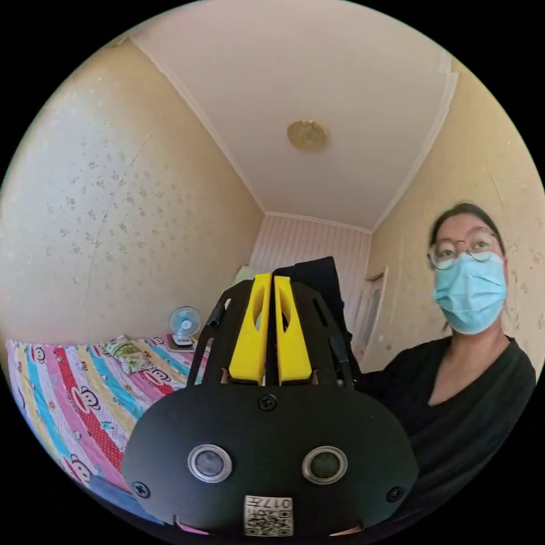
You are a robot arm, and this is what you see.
**Question:** Does the camera see the surface at (193, 252) from a shorter distance than the surface at (307, 237)? Answer yes or no.
**Answer:** yes

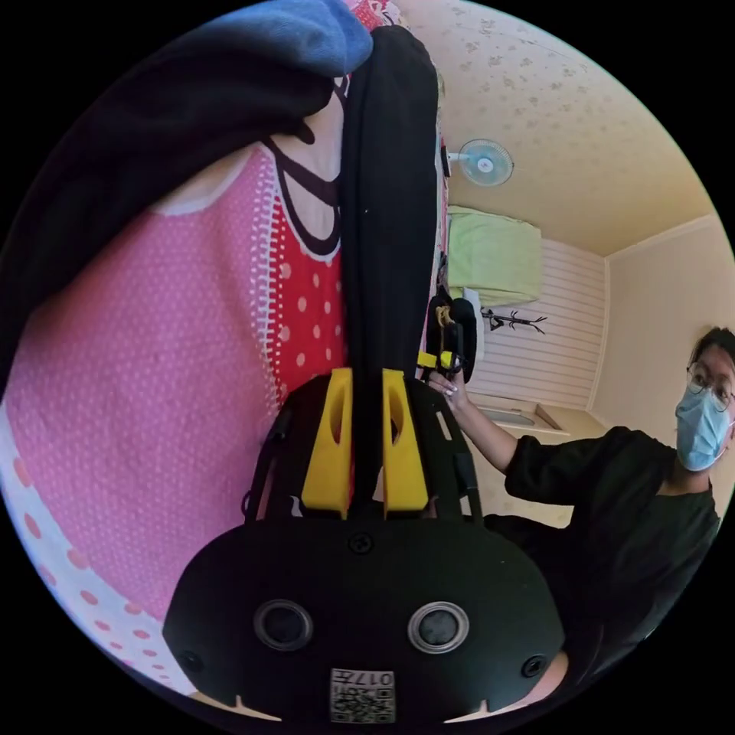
**Question:** Does the camera see the surface at (224, 271) from a shorter distance than the surface at (441, 307)? Answer yes or no.
**Answer:** yes

